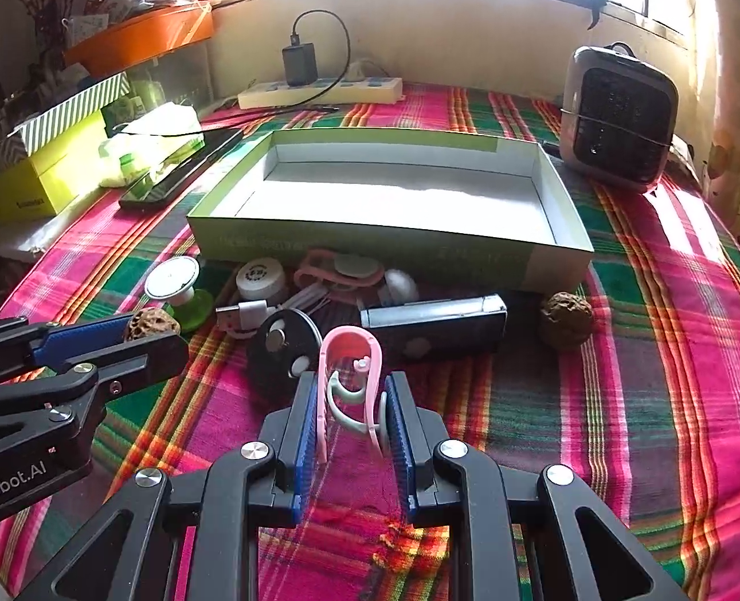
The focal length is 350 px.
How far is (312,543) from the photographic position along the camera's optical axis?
11.0 cm

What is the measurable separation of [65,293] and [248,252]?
178 millimetres

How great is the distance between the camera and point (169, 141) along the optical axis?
1.127ft

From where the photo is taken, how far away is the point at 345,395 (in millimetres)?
111

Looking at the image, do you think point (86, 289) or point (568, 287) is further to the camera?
point (86, 289)

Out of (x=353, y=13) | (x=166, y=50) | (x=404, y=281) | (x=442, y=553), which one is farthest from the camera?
(x=353, y=13)

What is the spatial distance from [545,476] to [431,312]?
9.5 cm

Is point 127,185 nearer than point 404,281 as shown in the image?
No

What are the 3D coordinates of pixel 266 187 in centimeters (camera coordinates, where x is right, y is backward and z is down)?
(-8.7, -27.9, -9.6)

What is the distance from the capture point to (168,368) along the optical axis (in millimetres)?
118

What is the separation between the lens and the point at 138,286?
0.211m

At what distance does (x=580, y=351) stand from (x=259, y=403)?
16.5cm

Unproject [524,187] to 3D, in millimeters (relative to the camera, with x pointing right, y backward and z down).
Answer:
(132, -267, -94)

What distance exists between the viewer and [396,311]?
155 millimetres

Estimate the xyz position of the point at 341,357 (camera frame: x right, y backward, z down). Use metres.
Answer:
(-0.010, -0.123, 0.020)

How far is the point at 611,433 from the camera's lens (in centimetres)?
13.0

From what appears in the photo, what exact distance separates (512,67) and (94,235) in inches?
24.93

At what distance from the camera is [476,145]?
26.9 cm

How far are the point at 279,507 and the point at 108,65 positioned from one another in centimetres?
64.6

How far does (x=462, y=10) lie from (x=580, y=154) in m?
0.352

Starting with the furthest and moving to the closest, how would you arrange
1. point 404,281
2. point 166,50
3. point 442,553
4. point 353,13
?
point 353,13 > point 166,50 > point 404,281 > point 442,553

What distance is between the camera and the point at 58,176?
0.980 ft

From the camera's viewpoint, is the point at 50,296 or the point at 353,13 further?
the point at 353,13
